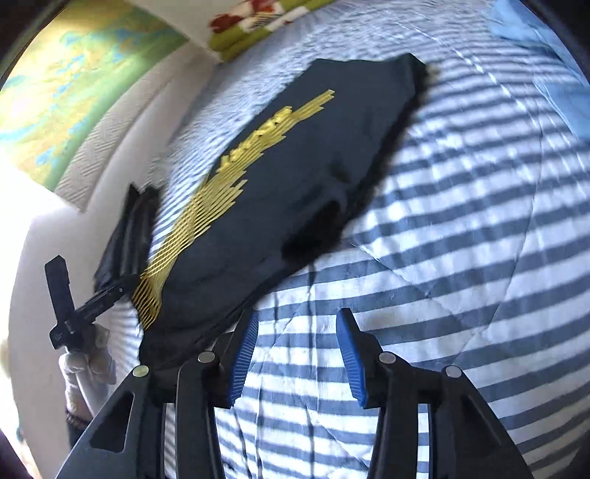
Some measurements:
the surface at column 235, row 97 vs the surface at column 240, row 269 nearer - the surface at column 240, row 269
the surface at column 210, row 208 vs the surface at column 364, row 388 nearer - the surface at column 364, row 388
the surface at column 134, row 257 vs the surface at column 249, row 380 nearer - the surface at column 249, row 380
